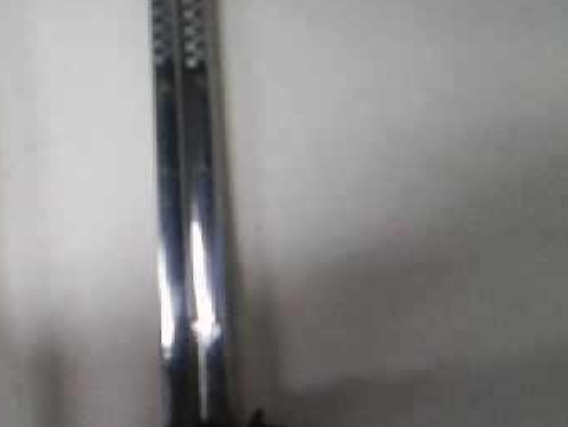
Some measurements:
The z-distance from the camera to point column 229, row 251 is 121 millimetres.
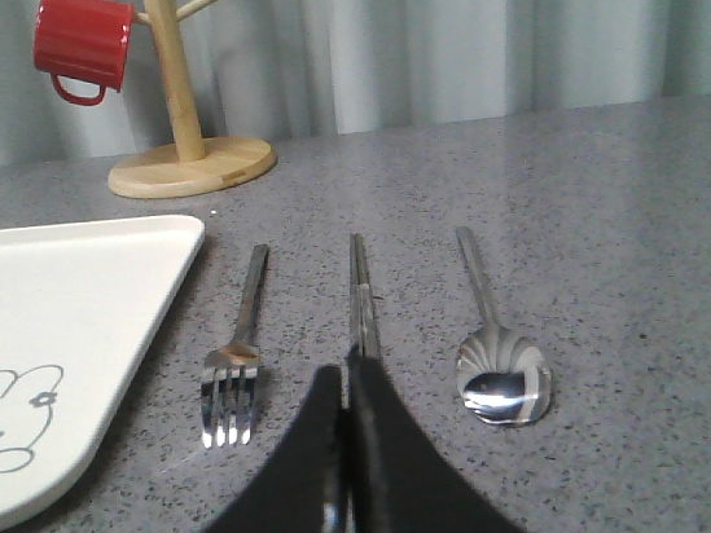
The z-distance from the camera to point column 192, row 531 is 214 millimetres.
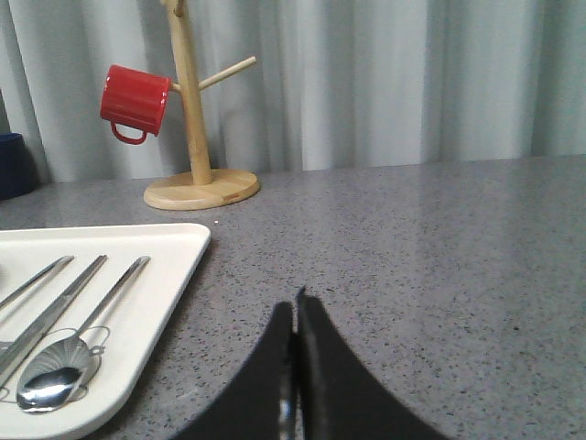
The z-distance from the camera to point column 453, row 309 is 309 millimetres.
